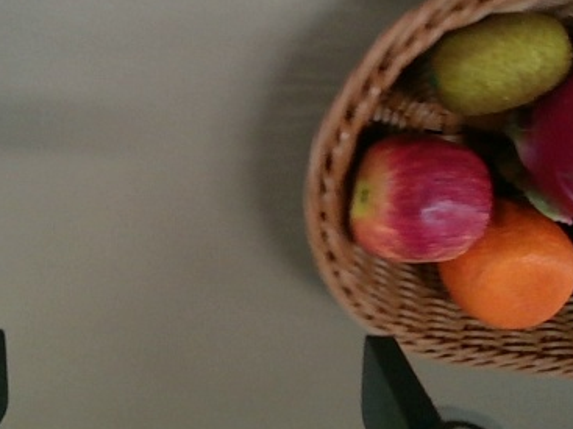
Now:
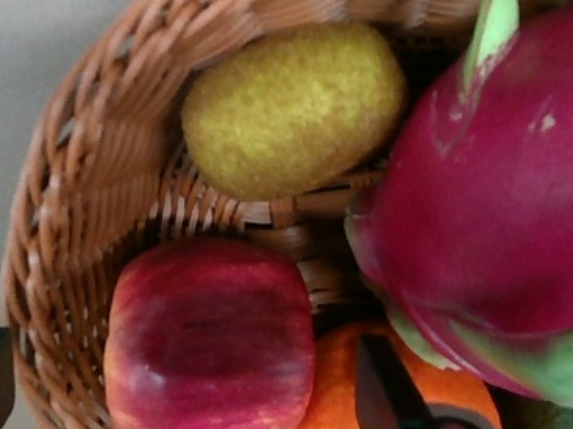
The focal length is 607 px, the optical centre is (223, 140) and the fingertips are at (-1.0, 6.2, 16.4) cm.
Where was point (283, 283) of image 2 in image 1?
[479, 163]
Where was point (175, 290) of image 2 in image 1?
[424, 160]
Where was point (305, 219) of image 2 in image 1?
[463, 130]
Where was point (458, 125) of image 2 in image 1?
out of view
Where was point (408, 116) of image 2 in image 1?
out of view
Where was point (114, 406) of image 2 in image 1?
[380, 223]
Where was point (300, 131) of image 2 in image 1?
[521, 77]
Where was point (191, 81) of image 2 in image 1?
[446, 38]
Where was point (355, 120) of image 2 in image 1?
[550, 74]
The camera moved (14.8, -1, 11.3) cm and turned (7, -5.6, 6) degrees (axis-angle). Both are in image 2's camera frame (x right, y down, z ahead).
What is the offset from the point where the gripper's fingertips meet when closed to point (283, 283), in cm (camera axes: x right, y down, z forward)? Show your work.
In image 1: (479, 163)
Lens distortion: small
Corrected for the turn = (479, 163) rotated by (-7, 5.6, -6) degrees = (560, 209)
Shift in x = 560 − 283 = 277 px
Pixels from centre = 560 − 223 = 337 px
Depth = (focal length × move right − pixels from centre × move ahead) / shift = (607 × 14.8 − 337 × 11.3) / 277 = (8983.6 − 3808.1) / 277 = 5175.5 / 277 = 18.7 cm
Right of the camera = (x − centre x) × depth / focal length = (283 − 223) × 18.7 / 607 = 1.8 cm
Down from the camera = (y − centre y) × depth / focal length = (283 − 140) × 18.7 / 607 = 4.4 cm
Offset = (right, down, depth) − fingertips = (1.8, 4.4, 18.7) − (-1.0, 6.2, 16.4) = (2.8, -1.8, 2.3) cm
Between the fingers? no
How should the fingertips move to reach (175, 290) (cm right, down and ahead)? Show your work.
In image 1: (424, 160)
Lens distortion: small
Corrected for the turn = (424, 160) rotated by (-7, 5.6, -6) degrees = (500, 212)
Shift in x = 500 − 175 = 325 px
Pixels from centre = 500 − 223 = 277 px
Depth = (focal length × move right − pixels from centre × move ahead) / shift = (607 × 14.8 − 277 × 11.3) / 325 = (8983.6 − 3130.1) / 325 = 5853.5 / 325 = 18.0 cm
Right of the camera = (x − centre x) × depth / focal length = (175 − 223) × 18.0 / 607 = -1.4 cm
Down from the camera = (y − centre y) × depth / focal length = (290 − 140) × 18.0 / 607 = 4.4 cm
Offset = (right, down, depth) − fingertips = (-1.4, 4.4, 18.0) − (-1.0, 6.2, 16.4) = (-0.4, -1.8, 1.6) cm
Between the fingers? no
